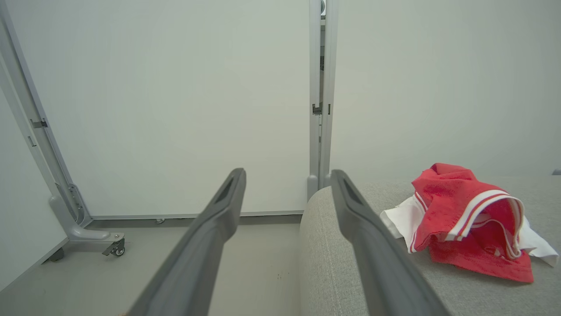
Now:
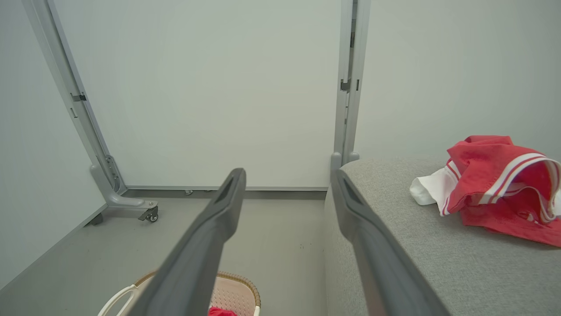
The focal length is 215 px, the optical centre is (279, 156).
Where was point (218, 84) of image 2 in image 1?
[189, 108]
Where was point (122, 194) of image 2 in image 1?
[86, 226]
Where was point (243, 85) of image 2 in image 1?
[215, 110]
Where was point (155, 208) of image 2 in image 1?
[121, 241]
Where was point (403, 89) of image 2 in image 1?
[374, 112]
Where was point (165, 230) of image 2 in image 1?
[132, 264]
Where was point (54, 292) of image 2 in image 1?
out of view
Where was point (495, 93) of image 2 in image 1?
[460, 114]
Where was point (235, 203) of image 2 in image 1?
on the gripper
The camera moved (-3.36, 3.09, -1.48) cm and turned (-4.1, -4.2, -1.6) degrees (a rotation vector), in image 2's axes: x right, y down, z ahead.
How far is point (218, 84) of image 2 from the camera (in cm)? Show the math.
In image 1: (189, 108)
Lens distortion: small
With the camera's turn undone = (189, 108) rotated by (4.1, 4.2, 1.6) degrees = (207, 91)
Disparity in x = 207 - 218 = -11 px
Pixels from centre = 207 - 279 = -72 px
Depth = (focal length × move right - pixels from centre × move ahead) / disparity = (215 × (-3.36) - (-72) × (-1.48)) / (-11) = (-722.4 - 106.56) / (-11) = -828.96 / (-11) = 75.4 cm
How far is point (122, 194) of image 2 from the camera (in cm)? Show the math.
In image 1: (86, 226)
Lens distortion: too large to triangulate
Estimated depth ≈ 97.1 cm
